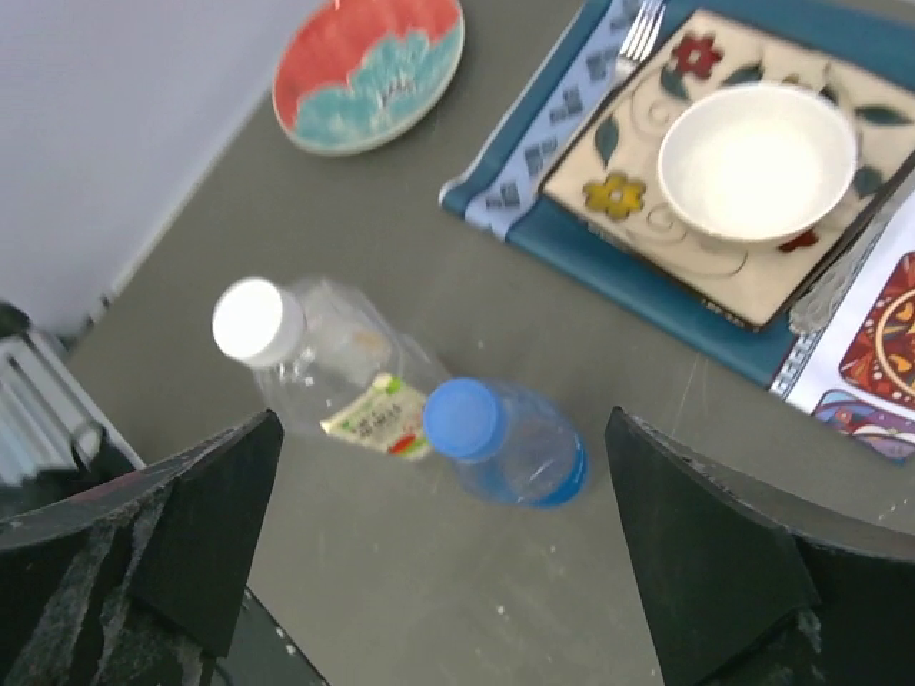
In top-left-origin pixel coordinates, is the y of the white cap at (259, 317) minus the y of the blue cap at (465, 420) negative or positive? negative
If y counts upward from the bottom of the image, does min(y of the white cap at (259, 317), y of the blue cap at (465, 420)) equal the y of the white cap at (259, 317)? no
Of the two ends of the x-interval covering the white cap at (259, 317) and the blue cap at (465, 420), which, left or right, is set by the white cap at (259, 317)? left
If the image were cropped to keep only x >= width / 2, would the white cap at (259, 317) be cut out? yes
